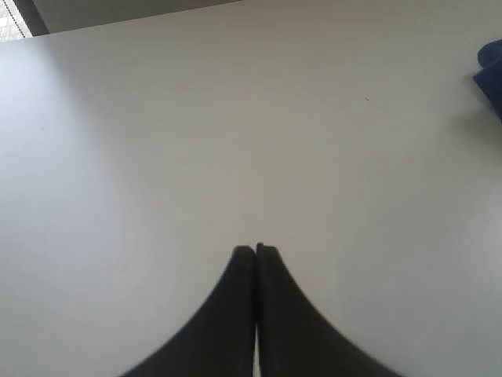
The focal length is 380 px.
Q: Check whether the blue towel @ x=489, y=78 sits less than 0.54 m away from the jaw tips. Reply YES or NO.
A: YES
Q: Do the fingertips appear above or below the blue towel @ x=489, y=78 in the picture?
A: below
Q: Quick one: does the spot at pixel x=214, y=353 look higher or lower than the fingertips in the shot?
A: lower
